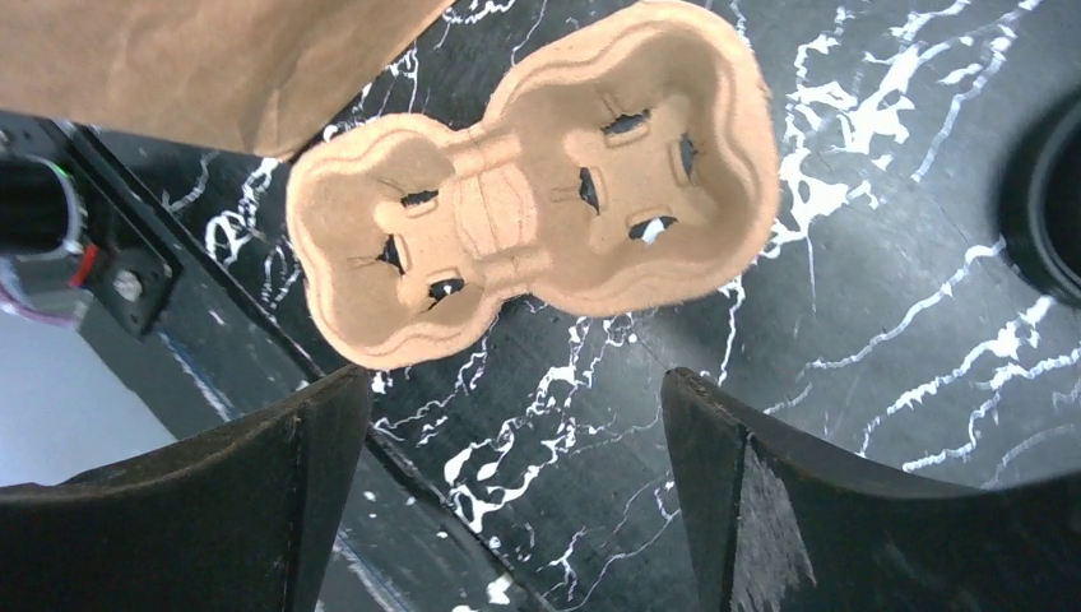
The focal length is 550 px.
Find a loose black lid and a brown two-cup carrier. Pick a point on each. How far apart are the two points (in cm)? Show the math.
Loose black lid: pixel (1052, 216), depth ≈ 18.2 cm
Brown two-cup carrier: pixel (536, 216), depth ≈ 21.9 cm
Offset across the image ≈ 17.2 cm
Depth offset = 21.9 - 18.2 = 3.7 cm
Distance = √(offset across the image² + depth offset²) = √(17.2² + 3.7²) = 17.6 cm
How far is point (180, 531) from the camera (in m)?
0.07
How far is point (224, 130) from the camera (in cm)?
26.0
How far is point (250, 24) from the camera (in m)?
0.21
